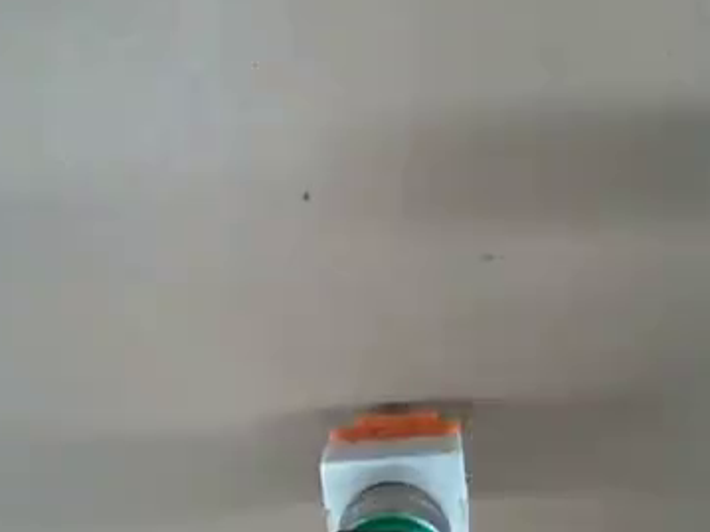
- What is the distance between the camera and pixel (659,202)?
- 21.8 centimeters
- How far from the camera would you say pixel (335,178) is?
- 22.6 centimeters
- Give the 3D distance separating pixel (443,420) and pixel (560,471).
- 4.7 centimeters
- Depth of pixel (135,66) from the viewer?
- 22.6 centimeters
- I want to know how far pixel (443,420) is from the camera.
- 21.6 centimeters
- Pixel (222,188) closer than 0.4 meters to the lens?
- Yes
